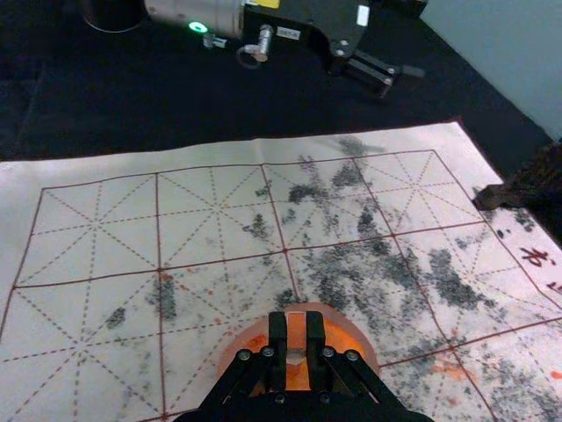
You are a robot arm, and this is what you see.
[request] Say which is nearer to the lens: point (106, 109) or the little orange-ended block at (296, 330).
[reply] the little orange-ended block at (296, 330)
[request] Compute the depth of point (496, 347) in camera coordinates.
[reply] 24.3 centimeters
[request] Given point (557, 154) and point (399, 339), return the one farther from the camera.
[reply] point (557, 154)
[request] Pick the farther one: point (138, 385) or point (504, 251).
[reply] point (504, 251)
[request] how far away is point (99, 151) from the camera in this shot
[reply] 33.4 centimeters
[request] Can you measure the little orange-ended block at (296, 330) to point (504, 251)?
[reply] 24.5 centimeters
